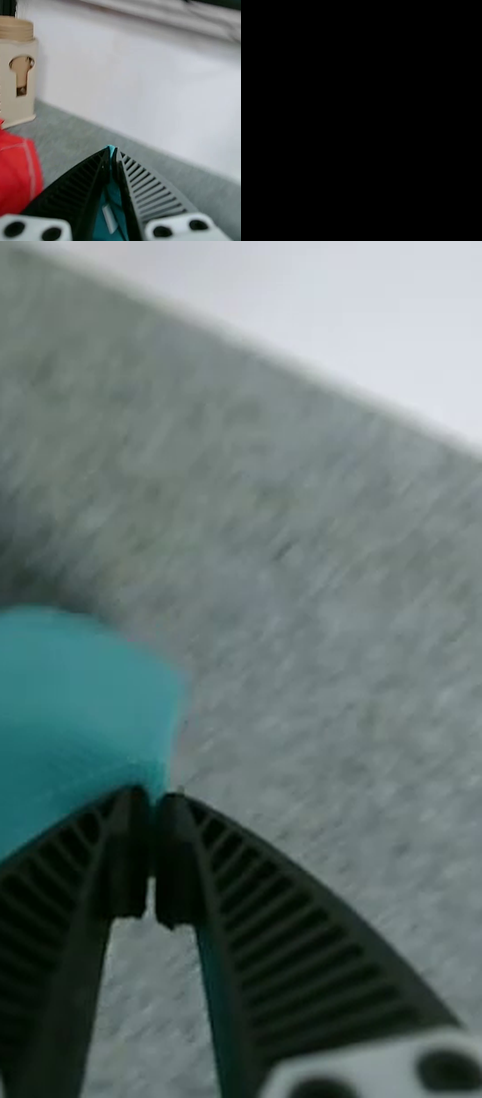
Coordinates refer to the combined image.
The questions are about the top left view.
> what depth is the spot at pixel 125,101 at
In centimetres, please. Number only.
50.1
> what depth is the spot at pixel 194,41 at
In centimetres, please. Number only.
40.8
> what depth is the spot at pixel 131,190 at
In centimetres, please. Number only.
9.5
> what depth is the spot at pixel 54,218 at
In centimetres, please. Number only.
7.8
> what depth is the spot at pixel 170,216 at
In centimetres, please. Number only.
7.8
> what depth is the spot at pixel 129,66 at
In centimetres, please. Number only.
47.2
